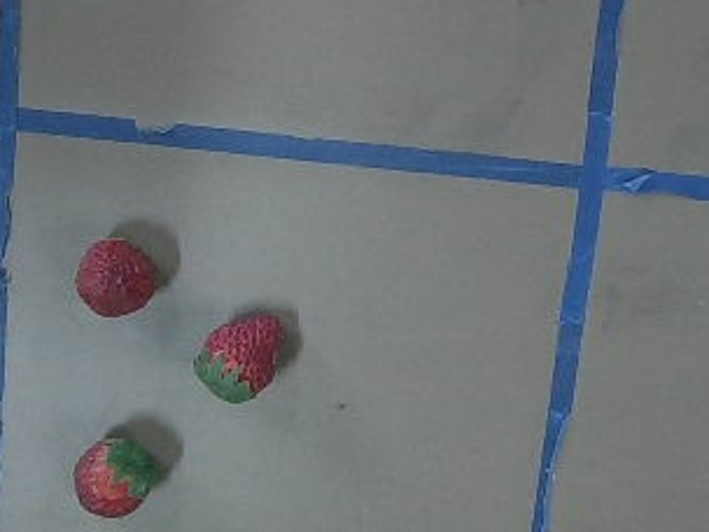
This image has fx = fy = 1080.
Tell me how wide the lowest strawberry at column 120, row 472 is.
0.031 metres wide.
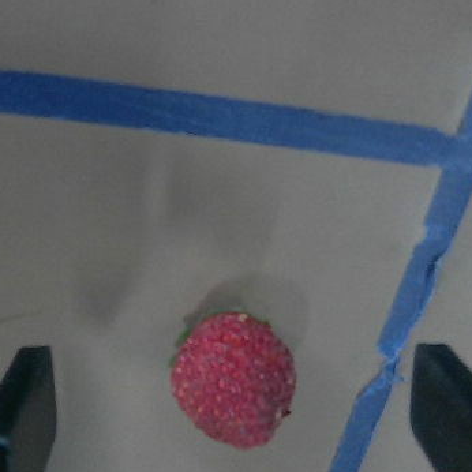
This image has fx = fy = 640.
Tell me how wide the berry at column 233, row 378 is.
0.030 metres wide.
